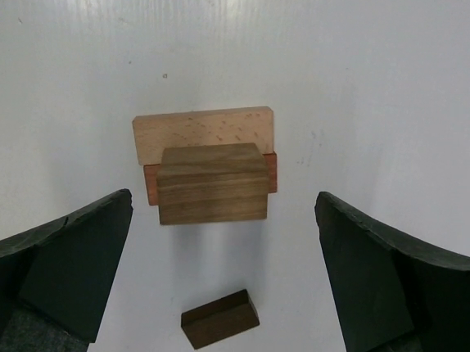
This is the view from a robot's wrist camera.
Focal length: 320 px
<question>Moving straight at a fixed speed, which of the dark brown block seen at column 230, row 315 or the tan block seen at column 217, row 183 would take the camera fewer seconds to touch?</question>
<answer>The tan block</answer>
<question>If a cord tied at the lens exactly reached the dark brown block seen at column 230, row 315, would it be too short for the tan block seen at column 217, row 183?</question>
<answer>No</answer>
